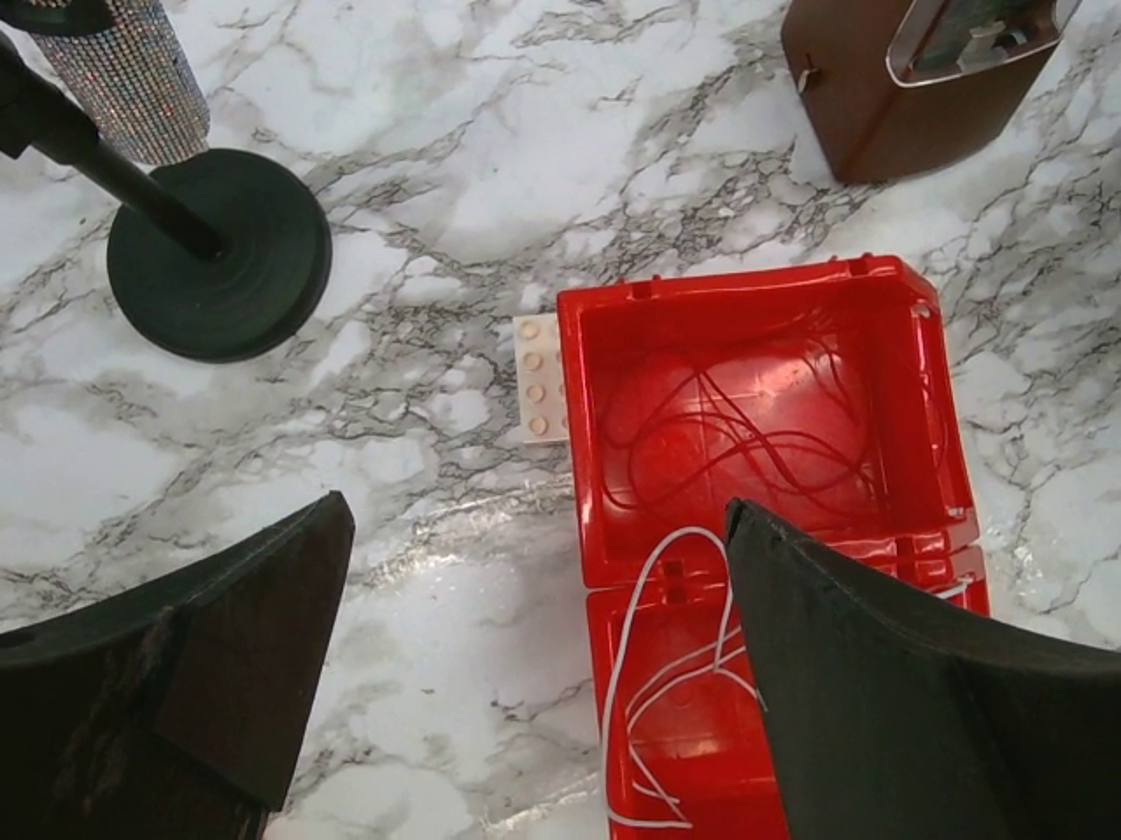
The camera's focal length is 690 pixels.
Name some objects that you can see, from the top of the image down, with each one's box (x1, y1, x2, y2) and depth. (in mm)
- silver glittery cup: [32, 0, 210, 164]; 216 mm
- black round stand: [107, 149, 331, 362]; 349 mm
- red plastic container: [559, 257, 988, 840]; 345 mm
- beige toy brick: [513, 313, 569, 443]; 336 mm

